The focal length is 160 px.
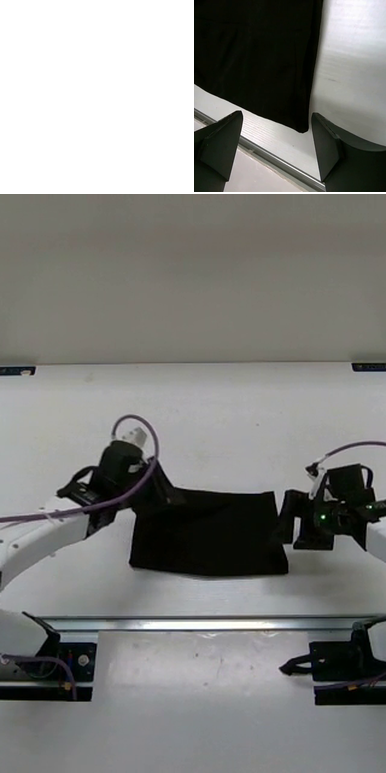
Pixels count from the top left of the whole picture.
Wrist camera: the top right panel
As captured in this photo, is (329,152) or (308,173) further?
(308,173)

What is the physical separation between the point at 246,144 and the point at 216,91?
0.395ft

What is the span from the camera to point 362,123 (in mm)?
165

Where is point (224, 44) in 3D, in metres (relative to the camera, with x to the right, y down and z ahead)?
(-0.091, -0.072, 0.215)

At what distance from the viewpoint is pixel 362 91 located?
0.500 feet

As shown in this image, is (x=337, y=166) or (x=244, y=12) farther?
(x=244, y=12)

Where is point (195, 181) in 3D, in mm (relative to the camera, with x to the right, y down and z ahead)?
(-45, 41, 71)

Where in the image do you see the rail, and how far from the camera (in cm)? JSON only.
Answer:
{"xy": [275, 160], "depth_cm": 27.2}

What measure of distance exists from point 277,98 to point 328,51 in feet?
0.278

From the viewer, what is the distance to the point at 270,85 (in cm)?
19.8

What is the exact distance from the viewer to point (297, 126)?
0.199 m

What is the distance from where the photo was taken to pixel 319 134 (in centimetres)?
12.1

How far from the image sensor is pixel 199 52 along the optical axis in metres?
0.253

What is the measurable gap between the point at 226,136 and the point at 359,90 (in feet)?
0.412

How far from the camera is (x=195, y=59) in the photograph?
0.870ft

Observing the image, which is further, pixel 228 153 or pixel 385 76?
pixel 385 76

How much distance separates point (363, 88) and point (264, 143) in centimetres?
18.4

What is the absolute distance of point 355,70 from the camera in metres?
0.148
